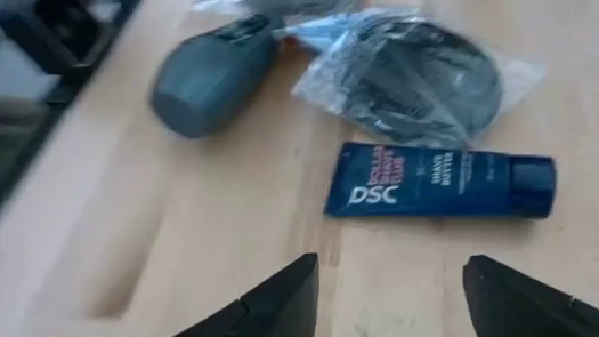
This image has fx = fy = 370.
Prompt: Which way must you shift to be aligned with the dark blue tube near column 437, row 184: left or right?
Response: The side of the gripper that the dark blue tube near column 437, row 184 is on is the right.

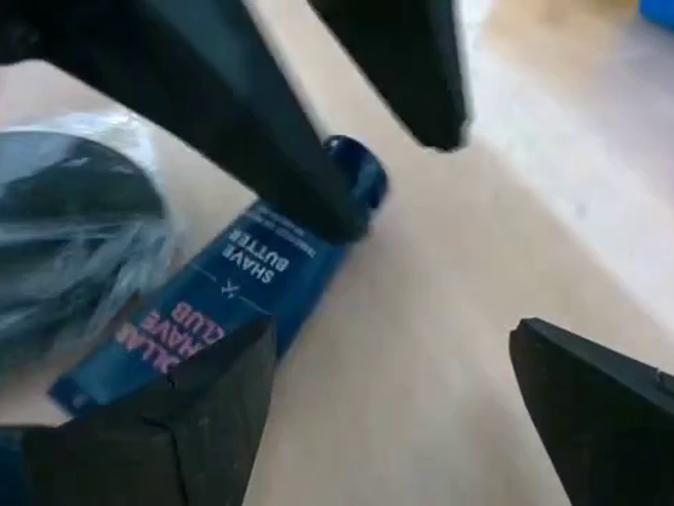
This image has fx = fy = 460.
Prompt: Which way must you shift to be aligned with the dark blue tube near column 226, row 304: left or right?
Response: The side of the gripper that the dark blue tube near column 226, row 304 is on is the left.

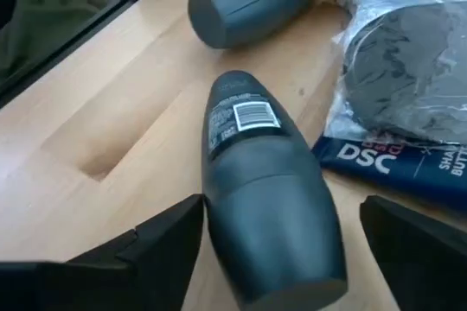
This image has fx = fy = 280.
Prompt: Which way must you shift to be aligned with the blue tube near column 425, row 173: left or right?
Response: The side of the gripper that the blue tube near column 425, row 173 is on is the right.

